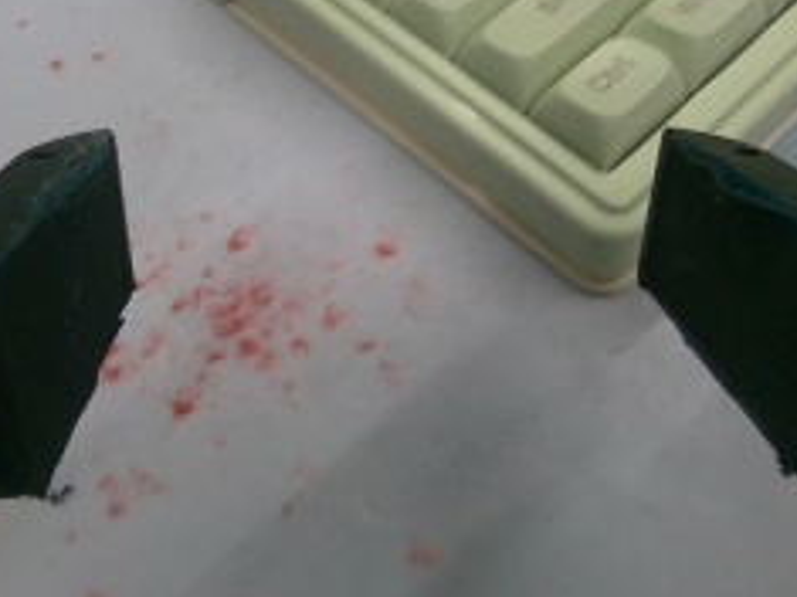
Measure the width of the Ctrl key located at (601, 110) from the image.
0.023 meters
